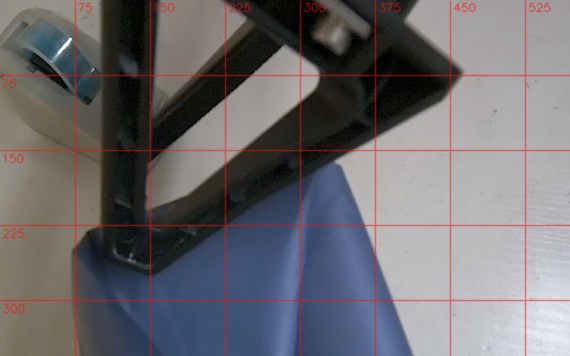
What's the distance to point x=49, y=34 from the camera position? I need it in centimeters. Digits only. 26.2
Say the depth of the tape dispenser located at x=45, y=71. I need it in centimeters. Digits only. 27.0
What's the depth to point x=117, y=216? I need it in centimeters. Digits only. 9.3
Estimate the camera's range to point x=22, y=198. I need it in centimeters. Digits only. 28.3
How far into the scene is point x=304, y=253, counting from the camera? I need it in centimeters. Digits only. 11.3
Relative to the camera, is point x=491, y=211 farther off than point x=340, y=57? Yes.
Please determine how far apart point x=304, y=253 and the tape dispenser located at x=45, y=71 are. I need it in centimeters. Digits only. 23.1
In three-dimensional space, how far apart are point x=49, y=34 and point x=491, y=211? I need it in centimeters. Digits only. 27.0
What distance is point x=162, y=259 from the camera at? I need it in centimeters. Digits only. 10.0
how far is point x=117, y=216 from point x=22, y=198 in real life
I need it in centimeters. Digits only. 23.6
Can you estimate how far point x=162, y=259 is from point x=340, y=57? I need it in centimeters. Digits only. 5.6
